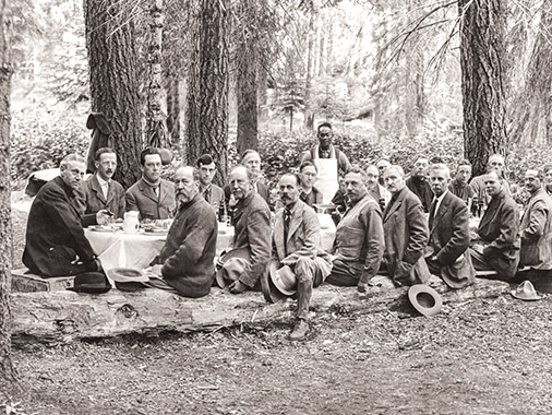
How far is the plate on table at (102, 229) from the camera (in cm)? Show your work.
Edge pixels: (89, 228), (114, 229)
True size: about 24.2 cm
Apparent size = sqrt((114 - 89)^2 + (229 - 228)^2) = 25 px
Focal length: about 770 px
Depth = focal length * true size / apparent size = 770 * 24.2 / 25 = 745.4 cm
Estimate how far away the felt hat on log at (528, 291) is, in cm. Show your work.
Edge pixels: (523, 280), (537, 300)
True size: about 27.9 cm
Apparent size = sqrt((537 - 523)^2 + (300 - 280)^2) = 24 px
Depth = focal length * true size / apparent size = 770 * 27.9 / 24 = 895.1 cm
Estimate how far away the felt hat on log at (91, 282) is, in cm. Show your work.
Edge pixels: (72, 285), (112, 285)
True size: about 33.8 cm
Apparent size = 112 - 72 = 40 px
Depth = focal length * true size / apparent size = 770 * 33.8 / 40 = 650.6 cm
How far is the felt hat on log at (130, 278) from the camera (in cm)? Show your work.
Edge pixels: (108, 275), (149, 277)
True size: about 36.1 cm
Apparent size = sqrt((149 - 108)^2 + (277 - 275)^2) = 41 px
Depth = focal length * true size / apparent size = 770 * 36.1 / 41 = 678.0 cm
